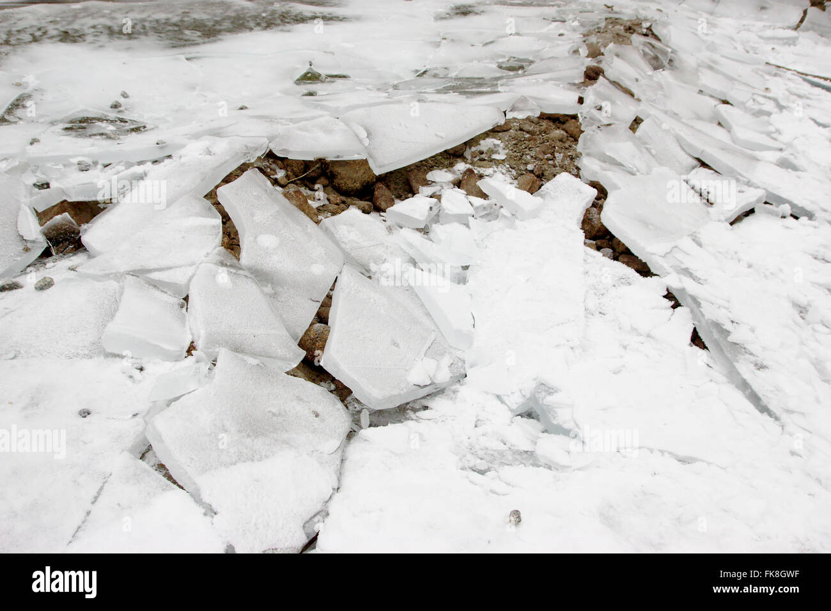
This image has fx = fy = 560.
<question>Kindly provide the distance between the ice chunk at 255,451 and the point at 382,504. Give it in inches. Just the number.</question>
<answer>15.5</answer>
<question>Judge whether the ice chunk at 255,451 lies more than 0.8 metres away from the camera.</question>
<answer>yes</answer>
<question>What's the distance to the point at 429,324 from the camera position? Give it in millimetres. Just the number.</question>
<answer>2044</answer>
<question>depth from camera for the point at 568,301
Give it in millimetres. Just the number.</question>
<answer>2101</answer>
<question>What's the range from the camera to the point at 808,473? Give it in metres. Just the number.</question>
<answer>1.656</answer>
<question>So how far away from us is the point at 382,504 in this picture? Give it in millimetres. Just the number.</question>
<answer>1548</answer>
